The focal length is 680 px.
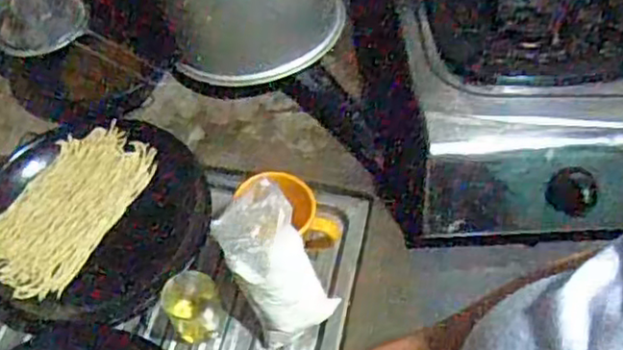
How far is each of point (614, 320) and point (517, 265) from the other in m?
0.468

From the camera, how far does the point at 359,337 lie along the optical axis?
71.2 centimetres

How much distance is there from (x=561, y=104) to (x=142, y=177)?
43.9 cm

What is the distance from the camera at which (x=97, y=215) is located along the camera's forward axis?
0.728 metres

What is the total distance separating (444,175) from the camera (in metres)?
0.685

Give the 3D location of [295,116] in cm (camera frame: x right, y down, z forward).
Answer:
(-2.0, -6.8, 81.1)

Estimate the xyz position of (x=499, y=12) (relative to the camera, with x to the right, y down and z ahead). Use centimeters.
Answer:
(19.8, -17.1, 75.5)

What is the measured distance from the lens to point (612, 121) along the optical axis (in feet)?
2.211

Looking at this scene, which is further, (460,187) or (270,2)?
(270,2)

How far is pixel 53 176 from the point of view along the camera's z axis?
2.455 ft

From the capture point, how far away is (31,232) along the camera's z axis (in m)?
0.712

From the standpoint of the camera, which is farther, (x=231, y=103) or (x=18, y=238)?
(x=231, y=103)

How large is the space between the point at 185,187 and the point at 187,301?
0.150 meters

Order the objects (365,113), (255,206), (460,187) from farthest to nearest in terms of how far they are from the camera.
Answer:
(365,113) → (460,187) → (255,206)

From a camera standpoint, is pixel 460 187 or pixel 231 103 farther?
pixel 231 103

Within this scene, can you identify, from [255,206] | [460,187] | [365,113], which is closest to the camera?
[255,206]

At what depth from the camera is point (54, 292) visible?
26.65 inches

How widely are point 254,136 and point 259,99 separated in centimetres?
5.0

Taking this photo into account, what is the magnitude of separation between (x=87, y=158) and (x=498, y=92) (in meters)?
0.447

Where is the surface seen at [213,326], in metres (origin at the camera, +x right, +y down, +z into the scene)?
(-0.098, 0.151, 0.669)

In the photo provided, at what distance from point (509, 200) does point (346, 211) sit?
16.4 centimetres

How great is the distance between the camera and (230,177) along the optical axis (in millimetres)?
770

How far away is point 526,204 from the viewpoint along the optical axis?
69.3cm
